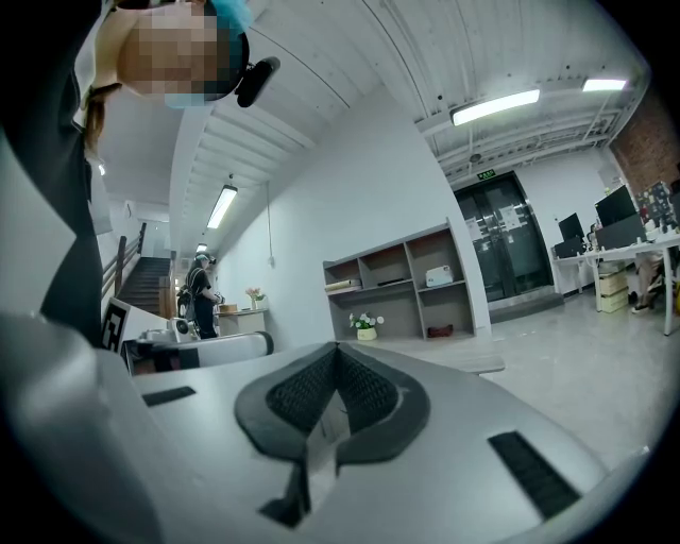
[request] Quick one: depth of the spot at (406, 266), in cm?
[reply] From the lens, the spot at (406, 266) is about 99 centimeters away.
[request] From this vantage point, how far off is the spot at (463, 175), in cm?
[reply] Relative to the camera, the spot at (463, 175) sits at a depth of 258 centimeters.
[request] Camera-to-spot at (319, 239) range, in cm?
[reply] Judging by eye, the spot at (319, 239) is 152 centimeters from the camera.
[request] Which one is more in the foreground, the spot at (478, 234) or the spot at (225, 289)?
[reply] For the spot at (478, 234) versus the spot at (225, 289), closer to the camera is the spot at (478, 234).
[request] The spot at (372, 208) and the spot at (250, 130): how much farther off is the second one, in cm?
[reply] Relative to the spot at (372, 208), the spot at (250, 130) is further back by 23 centimeters.
